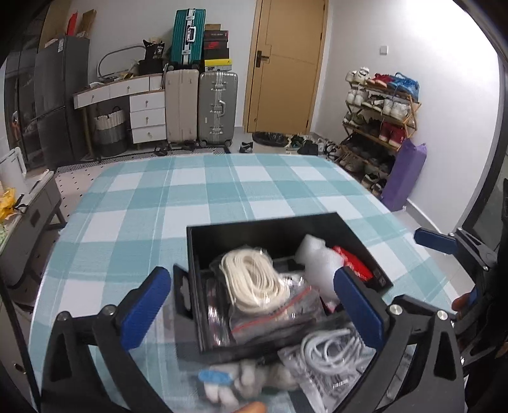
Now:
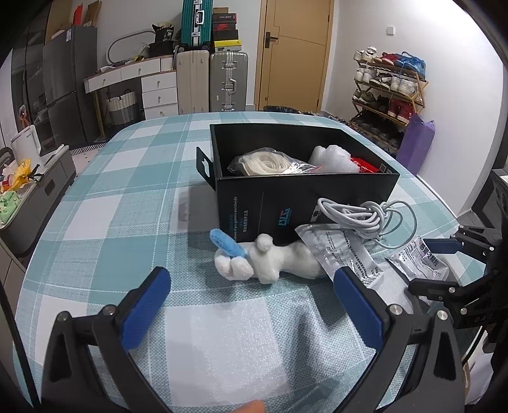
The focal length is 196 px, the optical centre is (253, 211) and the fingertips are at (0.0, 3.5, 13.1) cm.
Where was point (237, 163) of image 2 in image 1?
[220, 270]
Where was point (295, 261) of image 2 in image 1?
[276, 381]
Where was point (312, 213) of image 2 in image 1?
[296, 334]
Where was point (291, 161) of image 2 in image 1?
[278, 273]
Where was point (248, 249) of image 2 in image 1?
[233, 377]
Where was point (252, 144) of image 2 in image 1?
[236, 241]
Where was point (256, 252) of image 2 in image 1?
[240, 385]
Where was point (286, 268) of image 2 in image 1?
[268, 384]
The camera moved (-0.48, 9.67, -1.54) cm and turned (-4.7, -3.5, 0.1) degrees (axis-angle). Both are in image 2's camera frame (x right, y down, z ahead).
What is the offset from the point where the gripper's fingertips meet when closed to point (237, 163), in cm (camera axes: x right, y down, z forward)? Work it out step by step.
Same point in image 1: (220, 270)
Lens distortion: small
With the camera's turn undone = (220, 270) rotated by (4.7, 3.5, -0.1) degrees = (233, 252)
Shift in y = 252 - 163 = 89 px
Pixels from centre = 252 - 211 = 41 px
Depth = (focal length * move down - pixels from centre * move ahead) / shift = (196 * 9.67 - 41 * (-1.54)) / 89 = (1895.32 - (-63.14)) / 89 = 1958.46 / 89 = 22.0 cm
Right of the camera = (x - centre x) * depth / focal length = (237 - 253) * 22.0 / 196 = -1.8 cm
Down from the camera = (y - centre y) * depth / focal length = (163 - 211) * 22.0 / 196 = -5.4 cm
Offset = (right, down, depth) - fingertips = (-1.8, -5.4, 22.0) - (0.0, 3.5, 13.1) = (-1.8, -8.9, 8.9) cm
Between the fingers? no
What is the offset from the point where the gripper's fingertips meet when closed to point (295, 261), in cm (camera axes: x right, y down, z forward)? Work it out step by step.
Same point in image 1: (276, 381)
Lens distortion: too large to triangulate
Depth: about 14.2 cm
Right of the camera: about 3.2 cm
Down from the camera: about 3.8 cm
Offset = (right, down, depth) - fingertips = (3.2, 3.8, 14.2) - (0.0, 3.5, 13.1) = (3.2, 0.3, 1.1) cm
Between the fingers? maybe
